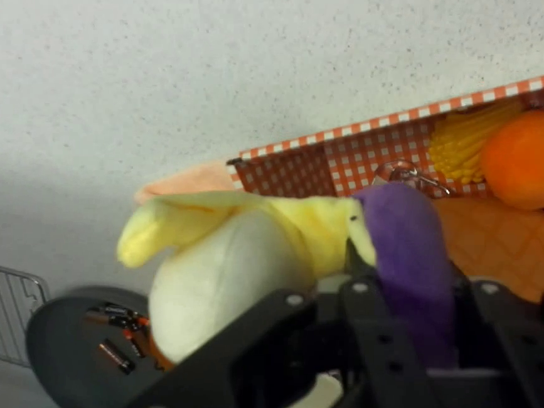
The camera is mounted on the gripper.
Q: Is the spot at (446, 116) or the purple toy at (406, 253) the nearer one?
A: The purple toy at (406, 253)
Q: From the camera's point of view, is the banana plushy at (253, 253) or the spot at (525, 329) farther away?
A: The banana plushy at (253, 253)
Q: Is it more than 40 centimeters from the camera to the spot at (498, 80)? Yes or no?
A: No
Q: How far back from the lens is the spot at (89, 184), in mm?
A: 461 millimeters
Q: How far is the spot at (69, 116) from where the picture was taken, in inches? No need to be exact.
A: 17 inches
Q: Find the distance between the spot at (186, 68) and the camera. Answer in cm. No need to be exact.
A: 37 centimeters
